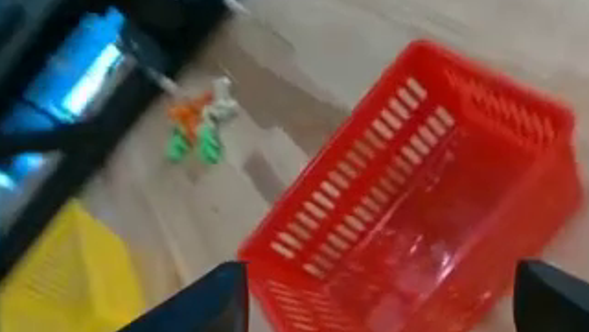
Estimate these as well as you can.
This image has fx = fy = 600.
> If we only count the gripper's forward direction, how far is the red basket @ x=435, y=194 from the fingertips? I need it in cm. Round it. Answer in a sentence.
Counting only the direction the gripper points, the red basket @ x=435, y=194 is ahead of the jaw tips by 21 cm.
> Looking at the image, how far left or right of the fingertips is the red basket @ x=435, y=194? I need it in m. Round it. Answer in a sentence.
Lining my fingers up with the red basket @ x=435, y=194 takes a sideways move of 0.04 m right.
